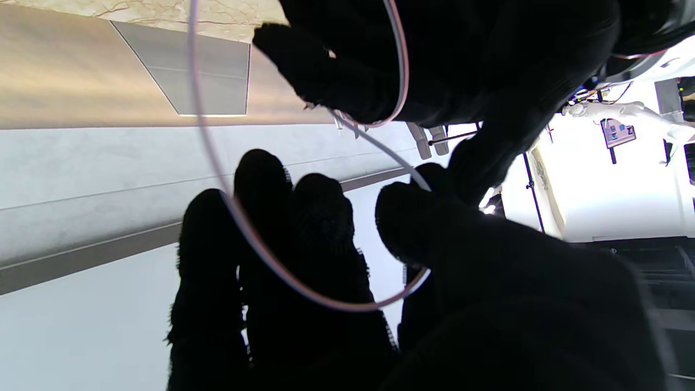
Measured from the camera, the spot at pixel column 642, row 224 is 3111 millimeters away.
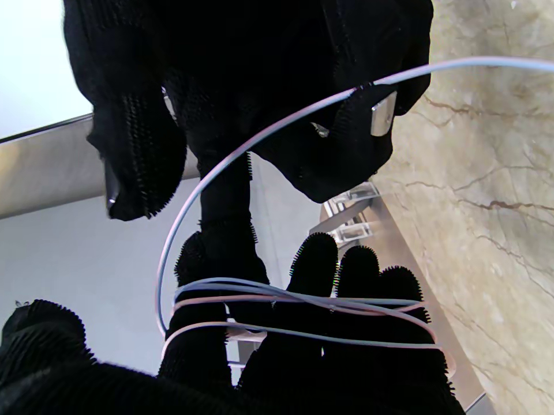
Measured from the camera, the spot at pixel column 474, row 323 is 360 millimeters away.
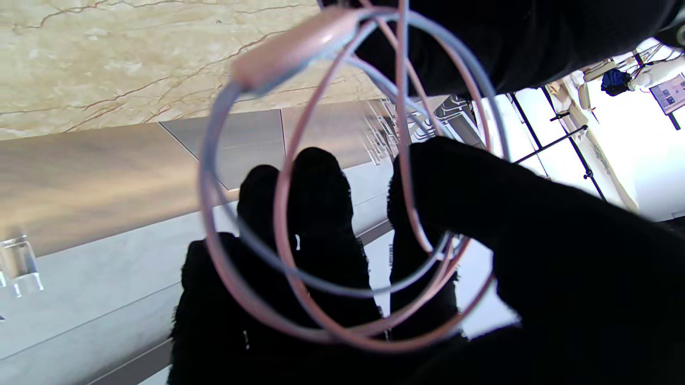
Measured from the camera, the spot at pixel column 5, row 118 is 277 millimeters away.
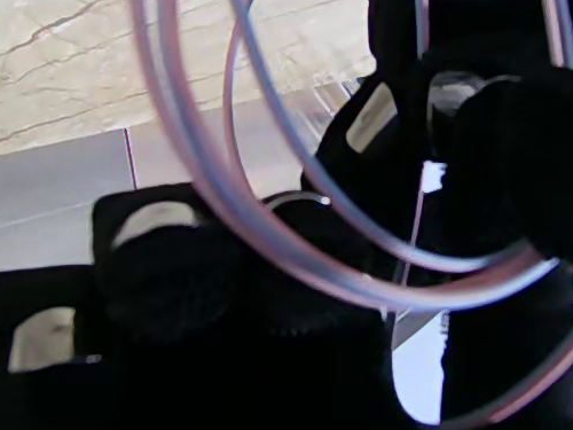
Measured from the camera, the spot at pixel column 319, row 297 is 93 millimeters away.
